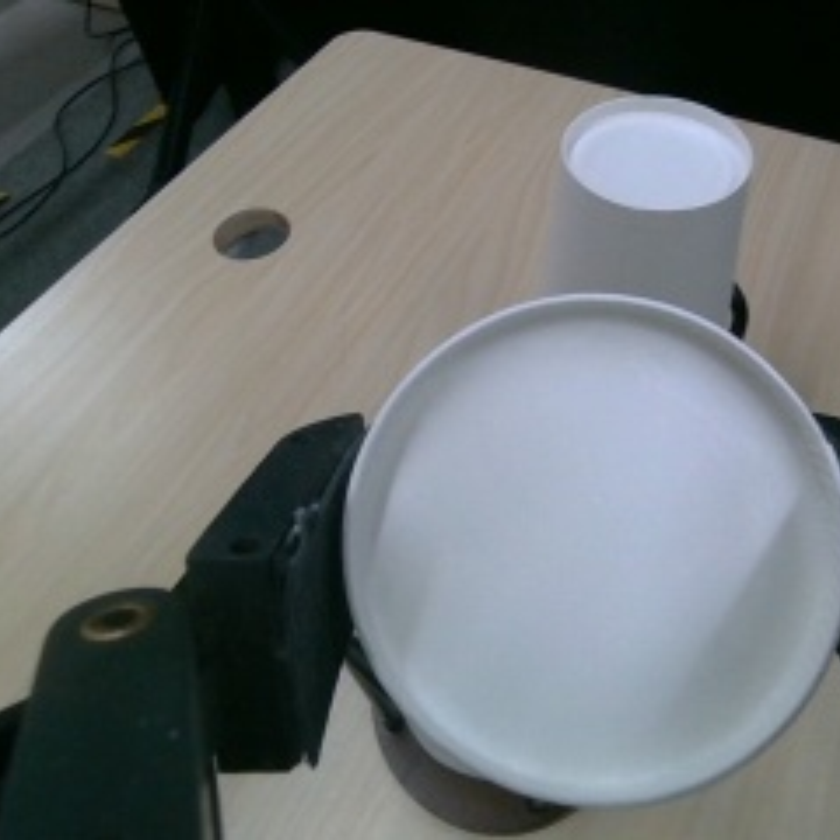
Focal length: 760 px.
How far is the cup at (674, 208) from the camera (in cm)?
21.4
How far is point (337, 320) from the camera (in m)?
0.44
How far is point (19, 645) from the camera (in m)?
0.33
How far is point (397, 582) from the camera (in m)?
0.09
